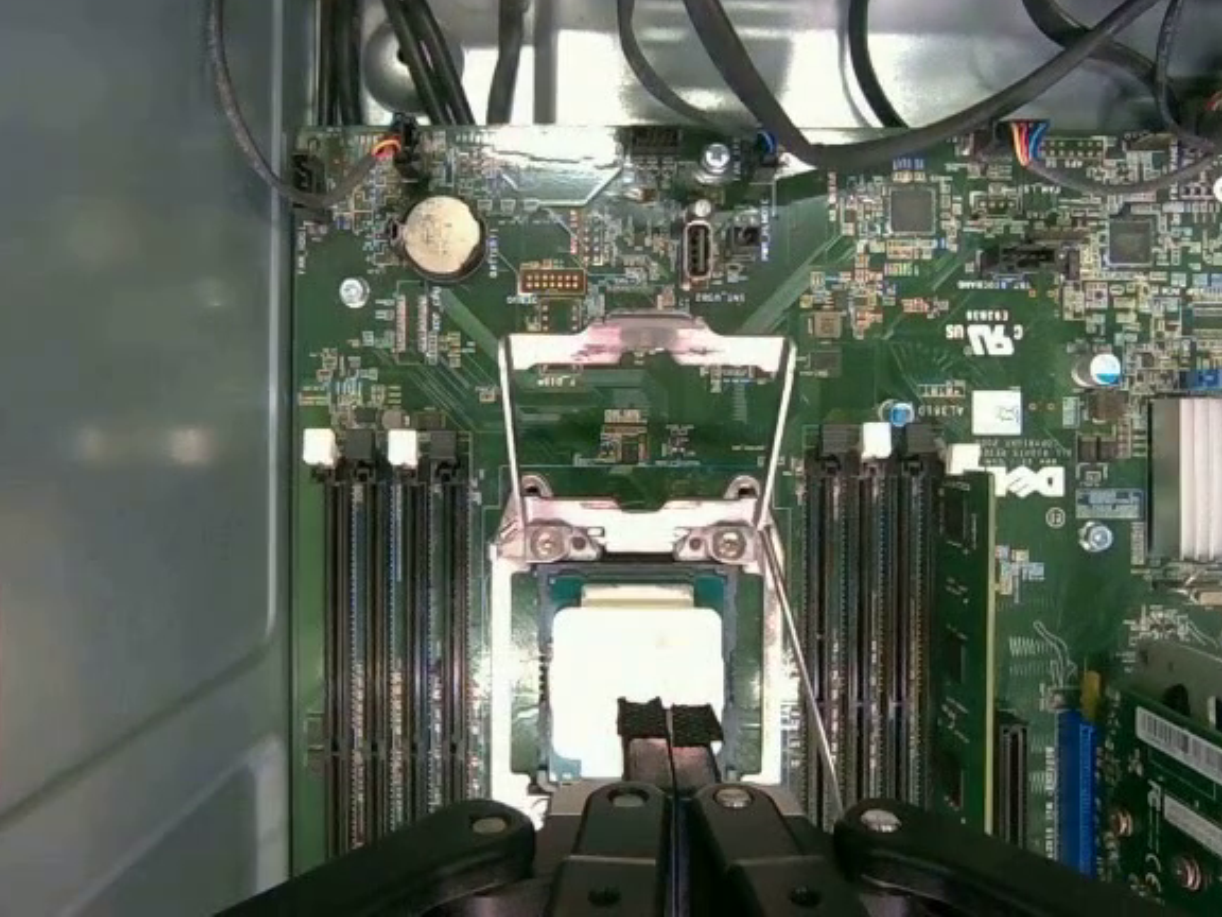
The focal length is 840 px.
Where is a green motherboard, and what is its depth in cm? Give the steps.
Pixel: (637, 381)
Endpoints: (296, 496), (1151, 505)
Apparent size = sqrt((1151 - 296)**2 + (505 - 496)**2) = 855 px
True size ~ 22.5 cm
Depth = focal length * true size / apparent size = 840 * 22.5 / 855 = 22.1 cm
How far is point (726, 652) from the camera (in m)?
0.22
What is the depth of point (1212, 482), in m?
0.21
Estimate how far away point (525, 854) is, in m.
0.10
